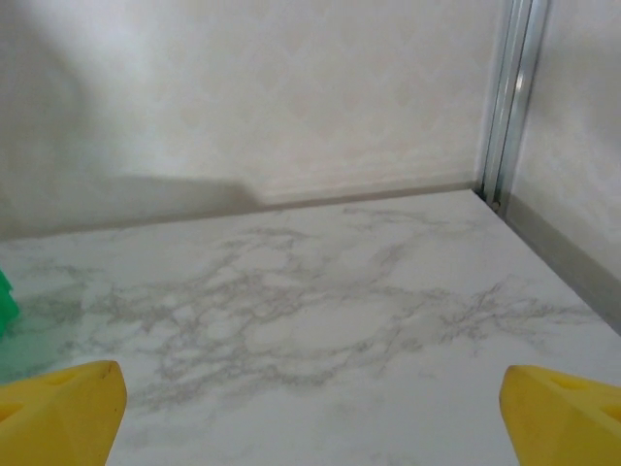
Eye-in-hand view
**Question:** So how far away from us is the spot at pixel (x=315, y=41) in this picture?
**Answer:** 40.6 cm

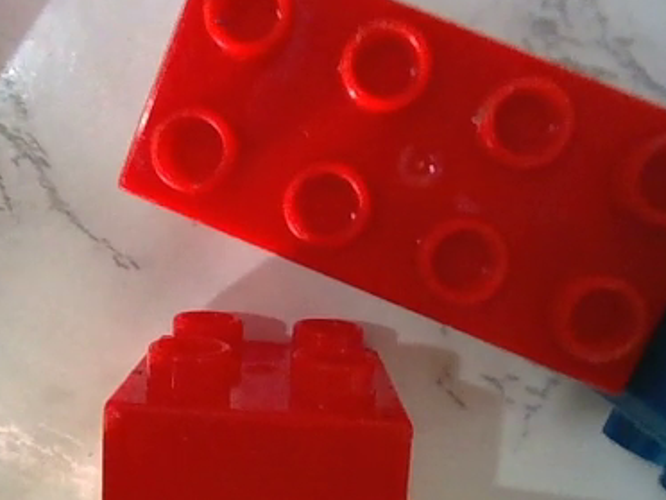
**Question:** So how far away from us is the spot at pixel (x=346, y=355) in this picture?
**Answer:** 8.4 cm

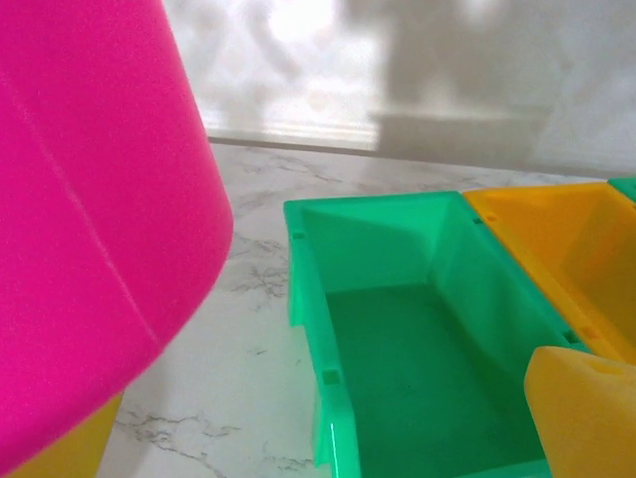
**Question:** So how far away from us is the spot at pixel (x=333, y=116) in this picture?
**Answer:** 46.0 cm

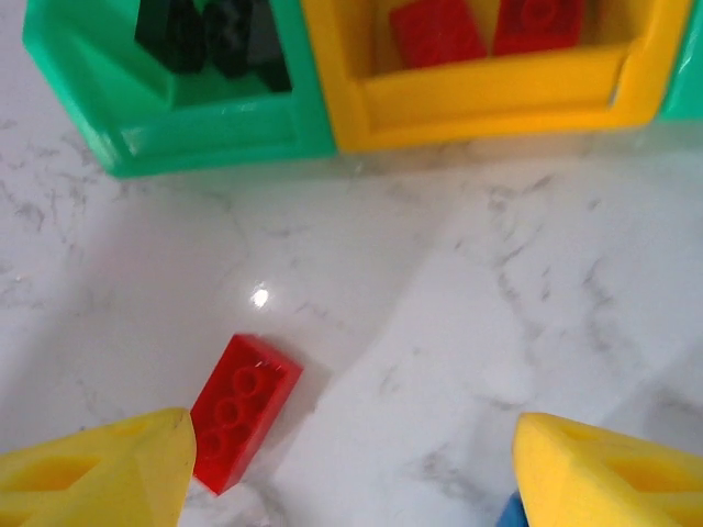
**Question:** So how far away from us is the spot at pixel (x=497, y=134) in this picture?
**Answer:** 16.9 cm

